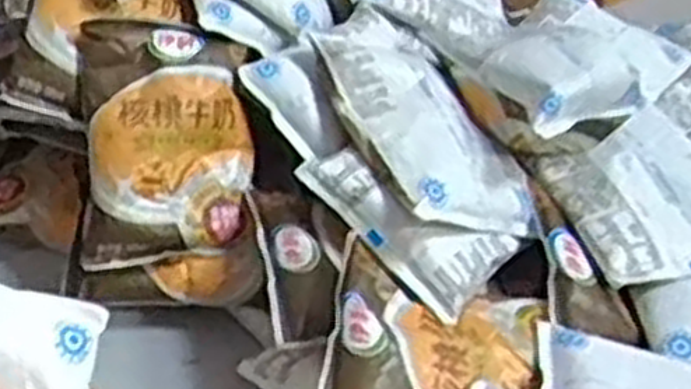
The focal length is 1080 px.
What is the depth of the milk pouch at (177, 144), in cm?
55.2
